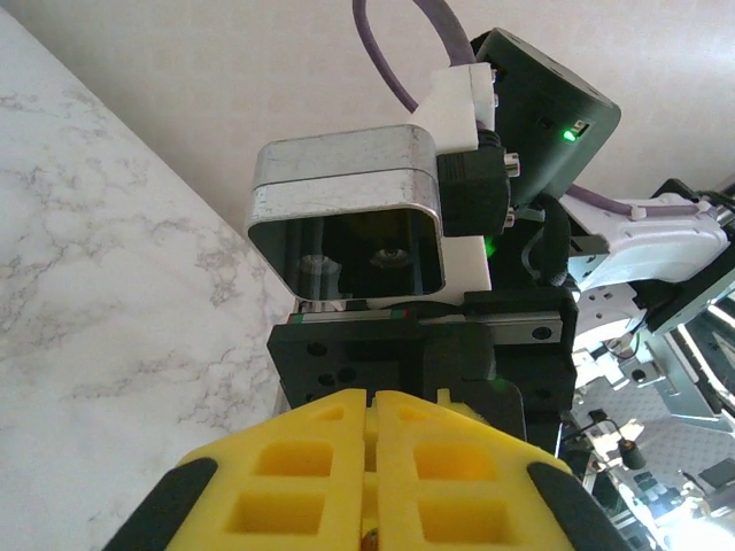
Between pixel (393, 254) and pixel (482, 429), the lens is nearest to pixel (482, 429).
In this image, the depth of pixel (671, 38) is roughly 61 cm.
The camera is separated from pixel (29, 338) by 28 cm.
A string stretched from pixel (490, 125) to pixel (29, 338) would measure 30 cm.
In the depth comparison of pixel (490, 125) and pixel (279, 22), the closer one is pixel (490, 125).
